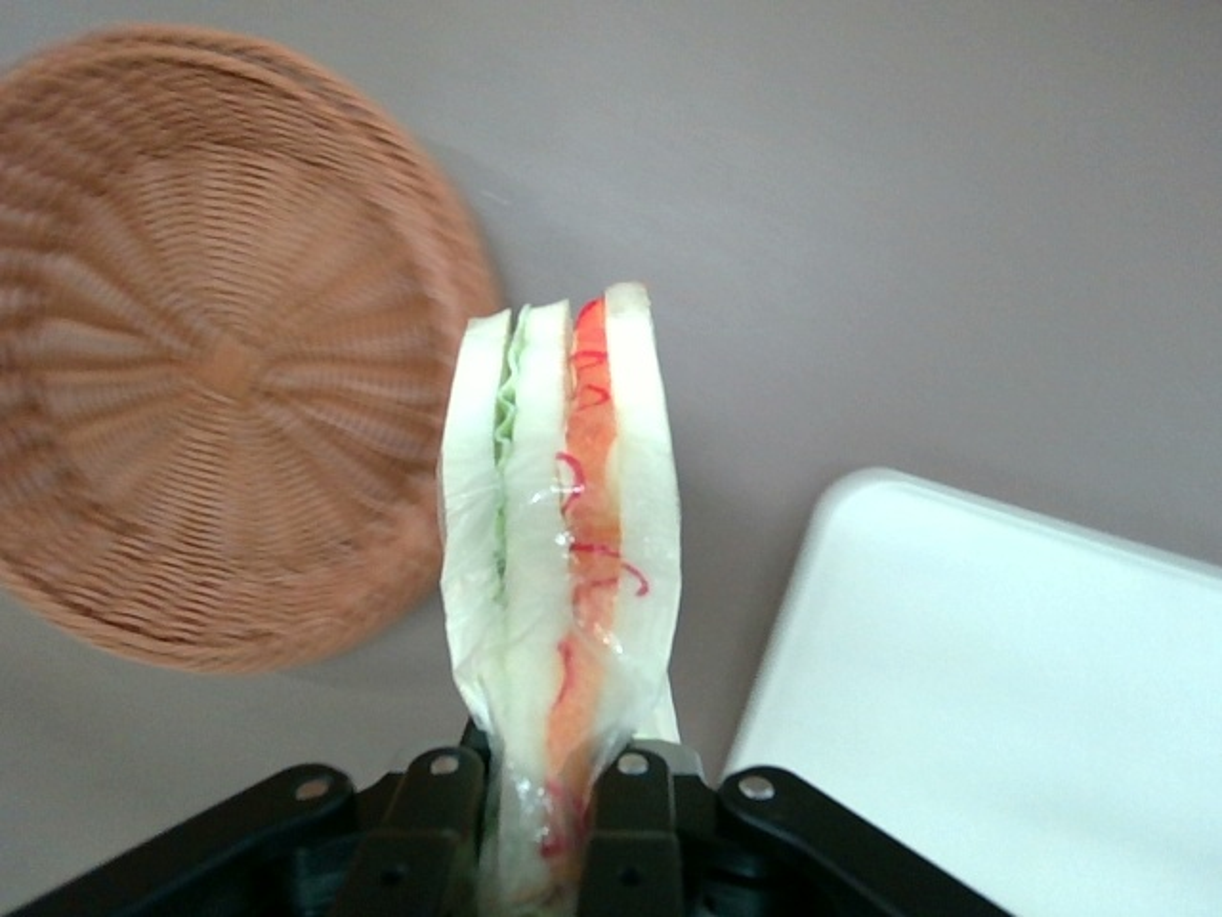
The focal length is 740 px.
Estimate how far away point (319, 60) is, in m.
0.37
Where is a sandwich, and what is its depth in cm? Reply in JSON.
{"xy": [566, 574], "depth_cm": 13.3}
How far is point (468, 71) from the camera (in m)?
0.37
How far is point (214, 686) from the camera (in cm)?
41.8
